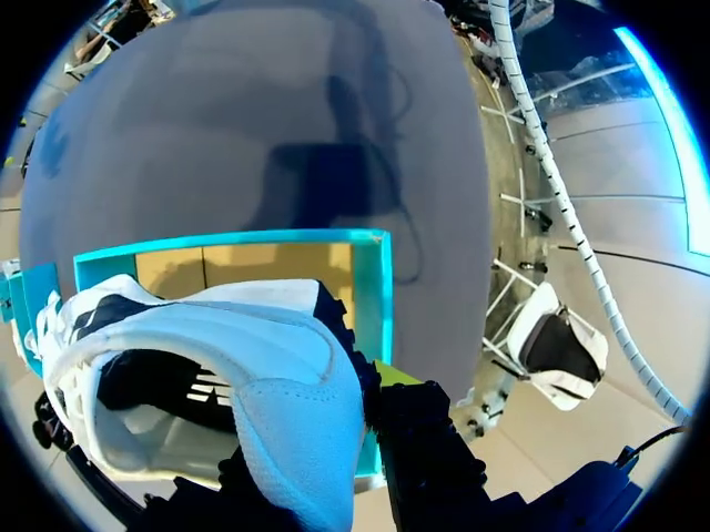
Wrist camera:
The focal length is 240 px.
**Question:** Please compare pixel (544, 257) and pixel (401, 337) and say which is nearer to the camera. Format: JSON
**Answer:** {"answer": "pixel (401, 337)"}

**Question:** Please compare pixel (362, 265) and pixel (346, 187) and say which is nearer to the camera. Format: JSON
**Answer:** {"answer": "pixel (362, 265)"}

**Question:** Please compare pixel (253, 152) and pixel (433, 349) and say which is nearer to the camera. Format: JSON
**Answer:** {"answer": "pixel (253, 152)"}

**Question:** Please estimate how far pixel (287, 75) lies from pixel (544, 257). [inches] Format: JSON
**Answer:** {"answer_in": 73.2}

